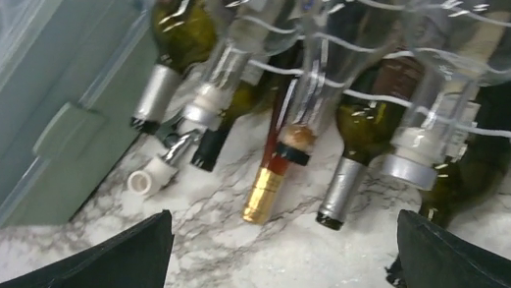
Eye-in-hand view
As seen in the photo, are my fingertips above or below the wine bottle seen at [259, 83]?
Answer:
The fingertips appear below the wine bottle seen at [259, 83] in the photo.
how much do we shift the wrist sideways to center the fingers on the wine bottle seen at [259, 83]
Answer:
0.038 metres to the left, more or less.
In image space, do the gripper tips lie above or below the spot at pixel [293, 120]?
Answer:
In the picture, the gripper tips are below the spot at pixel [293, 120].
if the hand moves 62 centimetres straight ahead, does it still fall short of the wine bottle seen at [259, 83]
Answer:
No
